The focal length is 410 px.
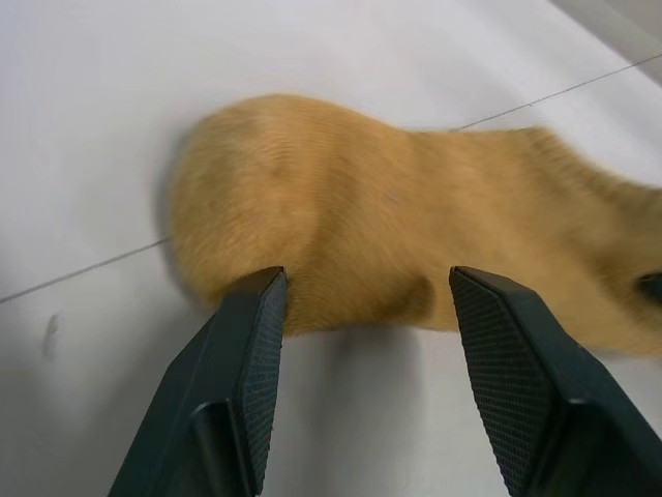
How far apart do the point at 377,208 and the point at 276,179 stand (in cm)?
3.0

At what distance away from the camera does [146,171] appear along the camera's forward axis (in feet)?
0.373

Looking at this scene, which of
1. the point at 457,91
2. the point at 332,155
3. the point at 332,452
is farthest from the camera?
the point at 457,91

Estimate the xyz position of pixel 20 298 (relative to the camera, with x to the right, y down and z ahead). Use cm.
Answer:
(-7.3, 1.1, 9.3)

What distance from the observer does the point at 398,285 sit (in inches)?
4.32

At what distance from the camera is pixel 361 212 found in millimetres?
116

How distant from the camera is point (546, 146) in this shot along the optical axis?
0.179 meters

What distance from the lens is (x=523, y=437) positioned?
0.066 metres

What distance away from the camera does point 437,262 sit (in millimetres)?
115

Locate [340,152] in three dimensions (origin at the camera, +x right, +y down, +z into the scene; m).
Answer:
(0.002, -0.031, 0.130)

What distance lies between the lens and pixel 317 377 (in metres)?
0.099

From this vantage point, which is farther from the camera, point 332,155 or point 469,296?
point 332,155

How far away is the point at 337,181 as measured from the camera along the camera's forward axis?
12.3 cm

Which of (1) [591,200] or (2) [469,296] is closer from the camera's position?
(2) [469,296]

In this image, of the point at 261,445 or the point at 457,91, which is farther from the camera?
the point at 457,91

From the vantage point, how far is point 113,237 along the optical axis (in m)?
0.105

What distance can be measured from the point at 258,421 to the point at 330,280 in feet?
0.151

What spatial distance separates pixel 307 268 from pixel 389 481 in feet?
0.179

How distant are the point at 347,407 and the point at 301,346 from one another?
0.018 m

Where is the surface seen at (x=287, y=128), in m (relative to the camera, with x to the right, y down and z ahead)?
(-0.014, -0.036, 0.122)

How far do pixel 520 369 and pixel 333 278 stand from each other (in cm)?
5.3

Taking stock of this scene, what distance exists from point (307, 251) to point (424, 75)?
14.7 cm

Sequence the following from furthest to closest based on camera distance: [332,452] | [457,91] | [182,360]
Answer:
[457,91], [332,452], [182,360]
